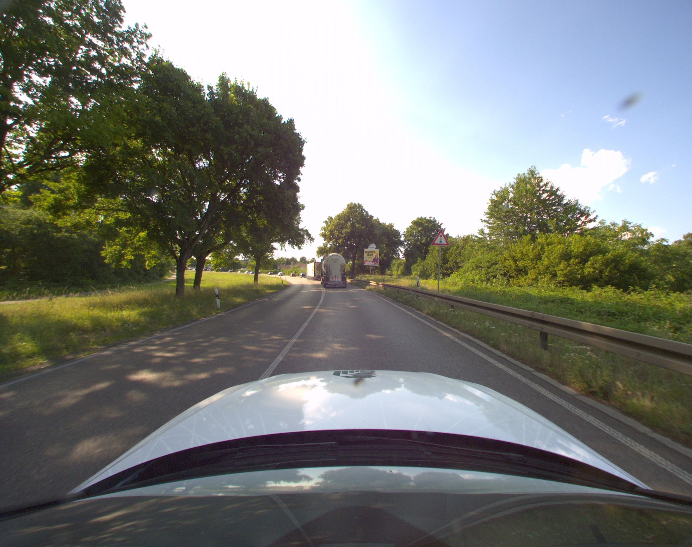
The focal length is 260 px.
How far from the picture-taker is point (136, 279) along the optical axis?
150 feet

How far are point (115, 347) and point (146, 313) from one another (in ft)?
14.7

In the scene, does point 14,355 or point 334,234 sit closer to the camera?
point 14,355

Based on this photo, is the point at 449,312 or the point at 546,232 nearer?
the point at 449,312

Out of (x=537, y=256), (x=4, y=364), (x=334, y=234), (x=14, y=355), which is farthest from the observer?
(x=334, y=234)

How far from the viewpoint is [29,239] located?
78.5 ft

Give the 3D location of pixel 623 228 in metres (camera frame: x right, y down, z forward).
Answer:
(31.55, -4.97, 29.97)

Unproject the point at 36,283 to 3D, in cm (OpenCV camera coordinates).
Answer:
(-2825, 104, 2328)

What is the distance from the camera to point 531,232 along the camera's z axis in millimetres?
21161

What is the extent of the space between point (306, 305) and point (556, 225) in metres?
20.1

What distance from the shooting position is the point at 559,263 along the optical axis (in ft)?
50.5

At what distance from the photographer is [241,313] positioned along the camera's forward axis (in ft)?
35.6

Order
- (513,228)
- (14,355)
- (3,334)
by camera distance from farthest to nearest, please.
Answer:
(513,228), (3,334), (14,355)

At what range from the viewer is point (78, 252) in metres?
26.8

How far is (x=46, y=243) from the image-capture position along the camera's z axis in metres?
25.6

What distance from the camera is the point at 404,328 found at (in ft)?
23.3

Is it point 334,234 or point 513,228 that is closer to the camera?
point 513,228

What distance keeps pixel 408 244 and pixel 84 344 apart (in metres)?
66.3

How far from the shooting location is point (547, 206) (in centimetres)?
2119

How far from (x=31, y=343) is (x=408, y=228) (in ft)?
238

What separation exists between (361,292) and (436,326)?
14.4 m

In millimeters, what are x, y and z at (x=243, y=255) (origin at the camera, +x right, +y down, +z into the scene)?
(-12645, -1956, 30591)

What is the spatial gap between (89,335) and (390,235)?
68305mm
